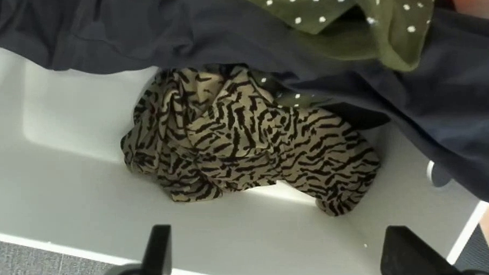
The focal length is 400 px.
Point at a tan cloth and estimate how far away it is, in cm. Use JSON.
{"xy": [245, 142], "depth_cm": 33.9}
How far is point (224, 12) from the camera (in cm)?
26.7
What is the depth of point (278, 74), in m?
0.310
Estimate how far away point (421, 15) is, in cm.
24.3
